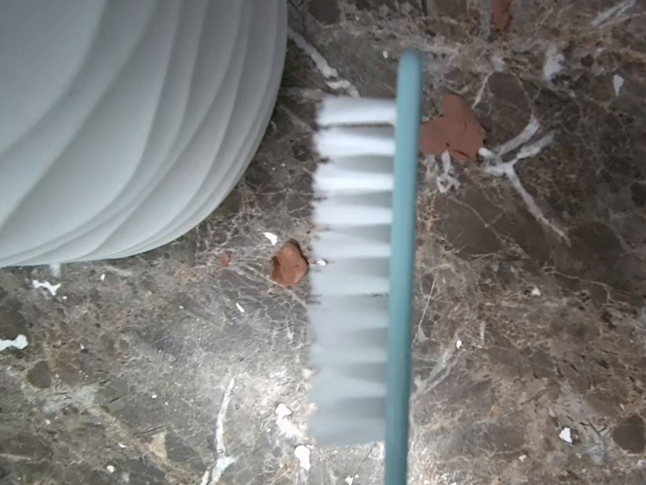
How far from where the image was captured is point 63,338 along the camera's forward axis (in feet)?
0.876

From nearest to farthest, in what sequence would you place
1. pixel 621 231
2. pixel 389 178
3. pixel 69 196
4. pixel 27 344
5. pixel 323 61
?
pixel 389 178
pixel 69 196
pixel 621 231
pixel 323 61
pixel 27 344

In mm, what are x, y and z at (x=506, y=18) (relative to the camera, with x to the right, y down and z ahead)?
(88, -99, 191)

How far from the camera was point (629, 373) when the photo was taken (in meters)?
0.174

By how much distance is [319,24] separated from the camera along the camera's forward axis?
0.221 metres

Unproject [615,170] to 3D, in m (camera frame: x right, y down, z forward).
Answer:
(0.138, -0.032, 0.177)

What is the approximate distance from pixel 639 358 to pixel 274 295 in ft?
0.611

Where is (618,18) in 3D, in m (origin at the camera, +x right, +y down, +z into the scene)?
(0.137, -0.096, 0.178)

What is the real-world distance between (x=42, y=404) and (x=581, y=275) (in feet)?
1.035

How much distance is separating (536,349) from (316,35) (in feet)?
0.607

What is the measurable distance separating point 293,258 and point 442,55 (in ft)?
0.398

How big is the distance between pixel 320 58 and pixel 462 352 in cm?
15.8

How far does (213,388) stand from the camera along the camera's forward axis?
239 millimetres

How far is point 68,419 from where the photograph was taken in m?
0.267

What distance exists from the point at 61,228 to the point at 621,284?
0.735ft

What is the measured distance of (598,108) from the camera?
0.590 feet

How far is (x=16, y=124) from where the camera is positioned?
104 mm

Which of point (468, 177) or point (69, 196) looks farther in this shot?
point (468, 177)

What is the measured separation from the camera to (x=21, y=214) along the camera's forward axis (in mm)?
125

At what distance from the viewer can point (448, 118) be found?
0.199 meters

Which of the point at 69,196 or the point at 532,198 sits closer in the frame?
the point at 69,196

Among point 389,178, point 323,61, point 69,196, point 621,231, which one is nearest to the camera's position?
point 389,178

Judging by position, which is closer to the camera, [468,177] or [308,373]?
[468,177]
